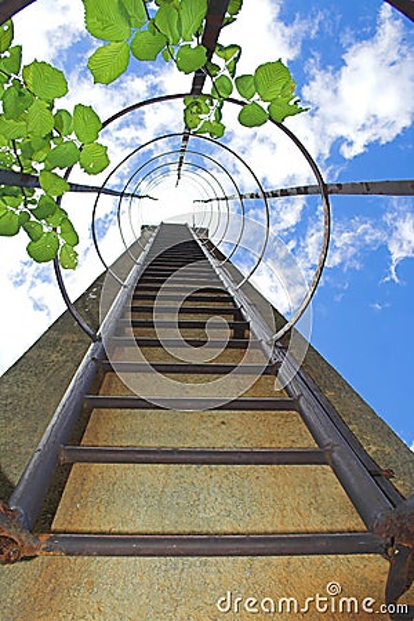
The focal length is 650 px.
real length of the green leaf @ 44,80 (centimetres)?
7.7
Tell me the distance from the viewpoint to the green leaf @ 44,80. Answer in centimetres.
102.2
